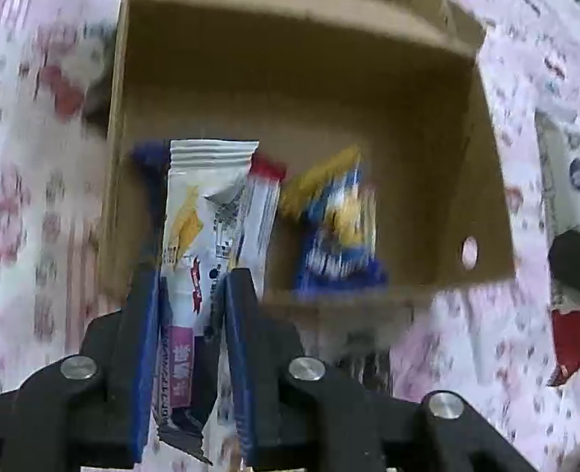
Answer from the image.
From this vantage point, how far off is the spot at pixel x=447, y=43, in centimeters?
about 33.7 centimeters

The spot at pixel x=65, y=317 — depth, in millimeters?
about 277 millimeters

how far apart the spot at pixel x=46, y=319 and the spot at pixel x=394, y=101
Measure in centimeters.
about 34.3 centimeters

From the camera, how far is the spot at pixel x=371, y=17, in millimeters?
about 334 millimeters

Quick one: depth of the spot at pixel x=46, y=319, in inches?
about 10.6 inches

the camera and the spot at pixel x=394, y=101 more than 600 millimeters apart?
no

